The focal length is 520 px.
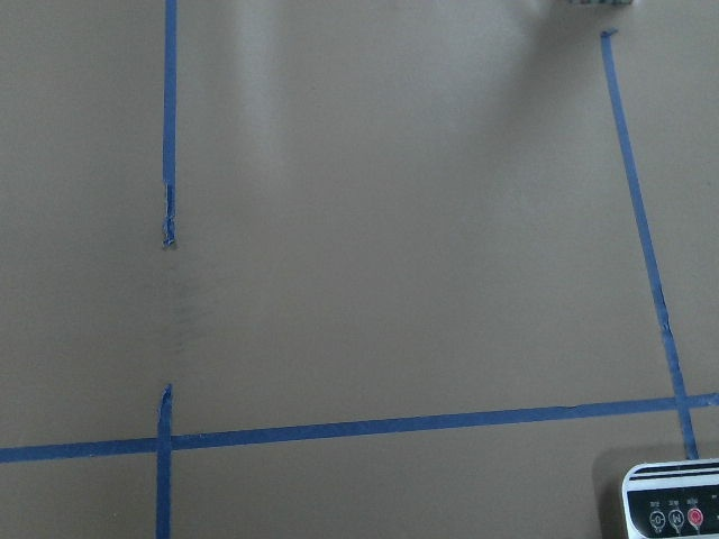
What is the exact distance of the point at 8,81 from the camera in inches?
17.06

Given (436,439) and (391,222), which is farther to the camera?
(391,222)

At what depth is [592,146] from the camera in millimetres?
468

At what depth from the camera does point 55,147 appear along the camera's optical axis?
0.423m

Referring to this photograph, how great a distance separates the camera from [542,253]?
439 mm

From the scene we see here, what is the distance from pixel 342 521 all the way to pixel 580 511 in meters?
0.179

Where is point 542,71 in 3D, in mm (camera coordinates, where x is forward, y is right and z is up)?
(482, 168, 186)

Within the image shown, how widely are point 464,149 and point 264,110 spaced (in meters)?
0.176

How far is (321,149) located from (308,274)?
11.0cm

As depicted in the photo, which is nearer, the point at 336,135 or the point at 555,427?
the point at 555,427

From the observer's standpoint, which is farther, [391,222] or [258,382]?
[391,222]

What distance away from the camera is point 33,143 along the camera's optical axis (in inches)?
16.64

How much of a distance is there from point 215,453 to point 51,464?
0.114 m

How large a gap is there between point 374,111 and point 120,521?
0.374 meters

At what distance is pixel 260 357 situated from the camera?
399 millimetres

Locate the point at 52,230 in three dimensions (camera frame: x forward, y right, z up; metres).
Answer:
(0.407, -0.240, 0.033)

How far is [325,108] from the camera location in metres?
0.454

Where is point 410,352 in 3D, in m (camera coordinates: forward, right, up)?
(0.410, 0.040, -0.062)

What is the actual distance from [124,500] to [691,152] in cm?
55.2

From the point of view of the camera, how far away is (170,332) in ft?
1.303

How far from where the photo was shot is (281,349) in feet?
1.318
